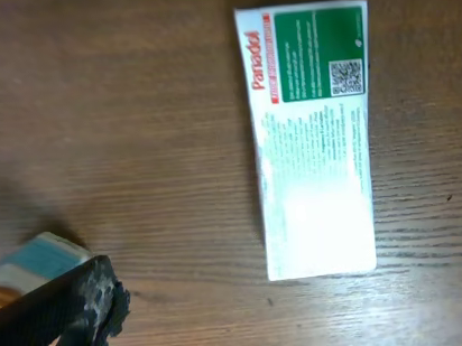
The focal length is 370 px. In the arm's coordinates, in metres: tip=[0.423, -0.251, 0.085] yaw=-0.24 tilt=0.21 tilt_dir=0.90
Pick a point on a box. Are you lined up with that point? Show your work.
Box: pixel (313, 139)
Going straight down, the gripper lands at: (274, 189)
Offset right in the picture ≈ 0.016 m
Offset up in the picture ≈ 0.022 m
Picture right, in the arm's axes = (cos(yaw), sin(yaw)) = (cos(-0.24), sin(-0.24)) = (0.971, -0.238)
Picture up, in the arm's axes = (-sin(yaw), cos(yaw)) = (0.238, 0.971)
Move = offset right × picture right + offset up × picture up = 0.016 × (0.971, -0.238) + 0.022 × (0.238, 0.971) = (0.021, 0.018) m
New position = tip + move = (0.423, -0.251) + (0.021, 0.018) = (0.444, -0.233) m
Distance to move = √(0.021² + 0.018²) = 0.028 m
Lined up (within 0.02 m)? 0.028 ≥ 0.02, so no
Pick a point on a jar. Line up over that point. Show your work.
Jar: pixel (10, 273)
Going straight down, the gripper lands at: (274, 189)
Offset right in the picture ≈ -0.113 m
Offset up in the picture ≈ -0.036 m
Picture right, in the arm's axes = (cos(yaw), sin(yaw)) = (cos(-0.24), sin(-0.24)) = (0.971, -0.238)
Picture up, in the arm's axes = (-sin(yaw), cos(yaw)) = (0.238, 0.971)
Move = offset right × picture right + offset up × picture up = -0.113 × (0.971, -0.238) + (-0.036) × (0.238, 0.971) = (-0.118, -0.008) m
New position = tip + move = (0.423, -0.251) + (-0.118, -0.008) = (0.305, -0.259) m
Distance to move = √((-0.118)² + (-0.008)²) = 0.118 m
Lined up before moving (within 0.02 m)? 0.118 ≥ 0.02, so no
